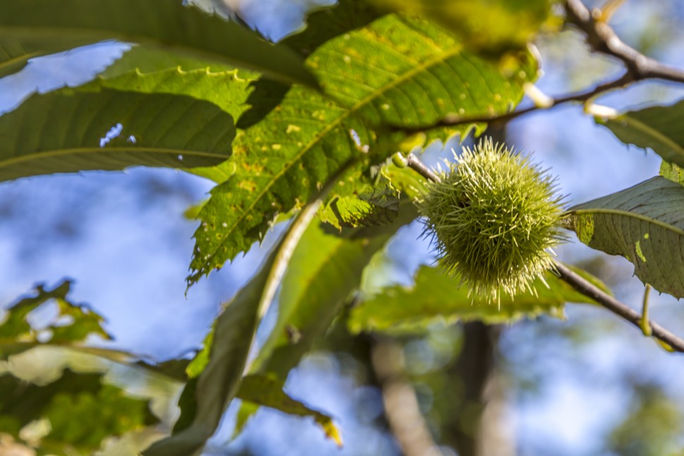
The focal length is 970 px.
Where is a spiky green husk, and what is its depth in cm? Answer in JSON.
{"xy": [493, 220], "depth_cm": 38.2}
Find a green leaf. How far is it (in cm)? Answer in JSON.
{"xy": [345, 125], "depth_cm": 34.7}
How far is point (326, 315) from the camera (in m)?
0.49
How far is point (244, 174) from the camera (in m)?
0.35
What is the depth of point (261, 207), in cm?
35.3
